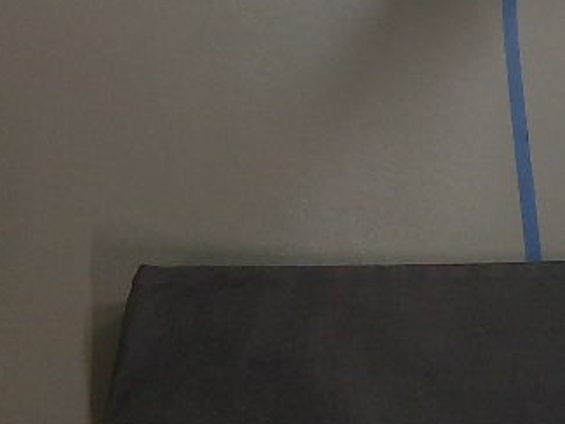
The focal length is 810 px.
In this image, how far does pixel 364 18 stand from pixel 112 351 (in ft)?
0.72

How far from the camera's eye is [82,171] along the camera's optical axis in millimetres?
349

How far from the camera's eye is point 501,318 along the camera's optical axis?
39.5cm

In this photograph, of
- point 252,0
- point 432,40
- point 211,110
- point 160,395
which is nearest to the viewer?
point 160,395

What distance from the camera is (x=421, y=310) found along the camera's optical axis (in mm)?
380

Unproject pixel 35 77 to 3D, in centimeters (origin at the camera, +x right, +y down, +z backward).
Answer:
(-10.7, -5.9, -35.5)

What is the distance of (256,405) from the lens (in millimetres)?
338

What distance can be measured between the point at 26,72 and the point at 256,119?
0.10m

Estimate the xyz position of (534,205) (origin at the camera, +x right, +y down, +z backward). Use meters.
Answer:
(0.135, -0.003, -0.429)

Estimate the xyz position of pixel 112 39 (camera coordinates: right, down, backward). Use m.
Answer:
(-0.079, -0.080, -0.374)

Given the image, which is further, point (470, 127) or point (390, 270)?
point (470, 127)

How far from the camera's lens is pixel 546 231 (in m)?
0.43

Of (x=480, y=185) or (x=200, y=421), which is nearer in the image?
(x=200, y=421)

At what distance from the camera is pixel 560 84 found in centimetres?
46.4

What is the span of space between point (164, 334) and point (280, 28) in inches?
6.63

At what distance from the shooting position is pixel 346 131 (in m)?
0.40

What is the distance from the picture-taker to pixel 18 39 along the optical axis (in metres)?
0.36

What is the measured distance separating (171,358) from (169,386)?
0.42 inches

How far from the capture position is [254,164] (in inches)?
14.92

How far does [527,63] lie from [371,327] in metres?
0.20

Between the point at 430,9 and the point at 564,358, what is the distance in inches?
7.93

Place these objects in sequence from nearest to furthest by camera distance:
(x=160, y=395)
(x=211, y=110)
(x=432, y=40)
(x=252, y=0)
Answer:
(x=160, y=395)
(x=211, y=110)
(x=252, y=0)
(x=432, y=40)

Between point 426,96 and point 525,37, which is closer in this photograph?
point 426,96
